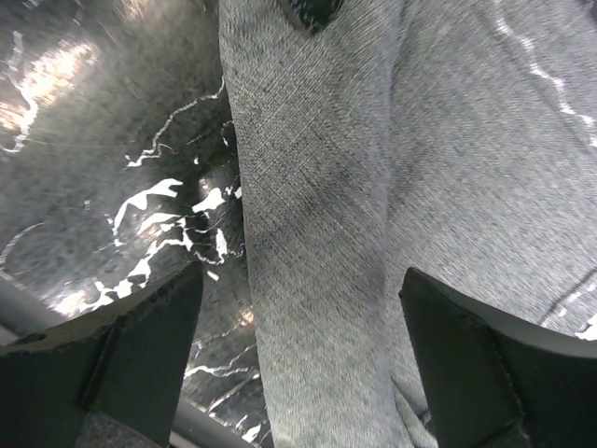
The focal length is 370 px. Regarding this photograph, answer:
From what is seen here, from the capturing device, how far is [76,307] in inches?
6.45

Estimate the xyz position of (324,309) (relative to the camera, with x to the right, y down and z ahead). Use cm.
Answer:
(0.9, 3.5, 15.9)

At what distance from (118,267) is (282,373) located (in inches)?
3.49

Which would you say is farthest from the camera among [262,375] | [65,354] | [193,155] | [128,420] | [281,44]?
[262,375]

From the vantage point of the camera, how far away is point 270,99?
0.131 metres

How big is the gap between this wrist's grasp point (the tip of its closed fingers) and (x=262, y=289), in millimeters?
20

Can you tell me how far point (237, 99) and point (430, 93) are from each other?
78 millimetres

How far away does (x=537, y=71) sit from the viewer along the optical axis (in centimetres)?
15.0

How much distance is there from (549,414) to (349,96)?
0.107m

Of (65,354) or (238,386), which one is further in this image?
(238,386)

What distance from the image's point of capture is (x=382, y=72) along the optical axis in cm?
13.0

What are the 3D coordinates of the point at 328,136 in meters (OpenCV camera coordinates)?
(0.010, -0.034, 0.135)

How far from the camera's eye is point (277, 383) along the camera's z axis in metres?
0.175

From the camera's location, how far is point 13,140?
0.438 ft

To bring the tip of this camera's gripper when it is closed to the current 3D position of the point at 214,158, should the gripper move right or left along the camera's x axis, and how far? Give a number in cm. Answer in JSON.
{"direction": "left", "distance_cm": 3.4}

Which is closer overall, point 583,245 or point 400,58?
point 400,58

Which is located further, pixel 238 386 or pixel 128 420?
pixel 238 386

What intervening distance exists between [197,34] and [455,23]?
0.097 metres

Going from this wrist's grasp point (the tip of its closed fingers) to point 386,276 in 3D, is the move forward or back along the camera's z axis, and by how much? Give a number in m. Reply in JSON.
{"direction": "forward", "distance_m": 0.029}

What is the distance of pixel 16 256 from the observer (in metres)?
0.151

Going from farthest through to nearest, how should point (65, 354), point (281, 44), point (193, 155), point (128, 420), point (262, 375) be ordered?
point (262, 375)
point (193, 155)
point (281, 44)
point (128, 420)
point (65, 354)

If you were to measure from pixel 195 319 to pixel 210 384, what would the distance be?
0.225ft

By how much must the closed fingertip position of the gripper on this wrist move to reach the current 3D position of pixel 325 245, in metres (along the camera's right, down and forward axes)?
(0.011, -0.012, 0.001)

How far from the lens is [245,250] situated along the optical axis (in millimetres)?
165

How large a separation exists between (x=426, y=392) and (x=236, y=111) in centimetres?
11.9

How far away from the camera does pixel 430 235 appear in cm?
17.3

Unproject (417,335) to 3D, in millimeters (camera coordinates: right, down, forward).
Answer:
(42, 39, 132)
